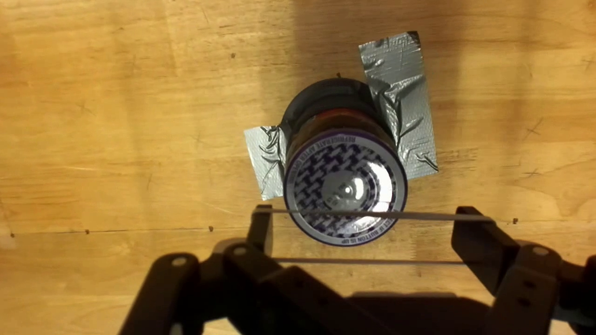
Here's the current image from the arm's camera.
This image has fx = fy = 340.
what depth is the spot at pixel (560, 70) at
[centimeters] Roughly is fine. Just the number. 28
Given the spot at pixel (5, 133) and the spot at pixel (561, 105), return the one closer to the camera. spot at pixel (561, 105)
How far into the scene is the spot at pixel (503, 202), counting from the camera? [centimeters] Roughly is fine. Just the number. 31
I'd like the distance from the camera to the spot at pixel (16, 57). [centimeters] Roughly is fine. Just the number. 31
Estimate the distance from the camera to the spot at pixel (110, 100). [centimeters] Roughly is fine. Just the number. 31
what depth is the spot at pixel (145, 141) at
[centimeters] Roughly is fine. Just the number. 32
